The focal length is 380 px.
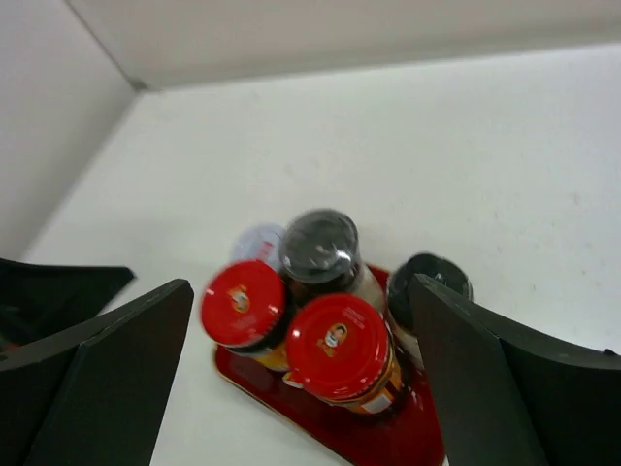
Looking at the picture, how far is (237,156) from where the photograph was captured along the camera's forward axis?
1.918 ft

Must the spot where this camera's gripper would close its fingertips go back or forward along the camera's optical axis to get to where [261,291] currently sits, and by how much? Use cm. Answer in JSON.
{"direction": "forward", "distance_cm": 12.5}

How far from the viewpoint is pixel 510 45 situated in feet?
1.759

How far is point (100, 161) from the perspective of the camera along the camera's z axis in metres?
0.708

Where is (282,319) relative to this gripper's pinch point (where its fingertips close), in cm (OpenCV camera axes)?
(-1.6, 3.9, 11.7)

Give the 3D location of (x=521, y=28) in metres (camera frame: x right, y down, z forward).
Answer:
(0.287, -0.285, 0.517)

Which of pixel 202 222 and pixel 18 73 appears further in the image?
pixel 18 73

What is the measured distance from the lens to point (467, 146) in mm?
458

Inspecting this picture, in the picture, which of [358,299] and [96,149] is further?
[96,149]

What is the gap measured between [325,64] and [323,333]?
557 mm

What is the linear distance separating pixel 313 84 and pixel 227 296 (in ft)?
1.484

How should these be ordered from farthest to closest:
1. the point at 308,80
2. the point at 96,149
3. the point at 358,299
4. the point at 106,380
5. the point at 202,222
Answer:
the point at 96,149, the point at 308,80, the point at 202,222, the point at 358,299, the point at 106,380

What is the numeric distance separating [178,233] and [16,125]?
394mm

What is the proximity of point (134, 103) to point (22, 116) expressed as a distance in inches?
7.83

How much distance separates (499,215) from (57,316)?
401 millimetres

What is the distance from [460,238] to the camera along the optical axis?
398 mm

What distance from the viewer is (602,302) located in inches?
12.77

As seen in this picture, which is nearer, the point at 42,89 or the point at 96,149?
the point at 42,89

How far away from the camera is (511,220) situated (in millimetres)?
389

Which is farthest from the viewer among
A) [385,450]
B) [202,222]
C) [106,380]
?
[202,222]

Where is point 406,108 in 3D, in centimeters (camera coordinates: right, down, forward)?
(12.9, -17.6, 52.4)

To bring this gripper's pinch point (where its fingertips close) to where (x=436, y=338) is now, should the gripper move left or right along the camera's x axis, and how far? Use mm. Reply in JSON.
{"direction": "right", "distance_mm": 43}

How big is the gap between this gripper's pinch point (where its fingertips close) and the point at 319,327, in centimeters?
10.4

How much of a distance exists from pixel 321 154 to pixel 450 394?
0.452 meters

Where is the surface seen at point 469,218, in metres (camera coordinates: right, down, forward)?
(0.167, -0.019, 0.406)

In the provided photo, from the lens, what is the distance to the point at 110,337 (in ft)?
0.299

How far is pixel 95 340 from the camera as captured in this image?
0.086 m
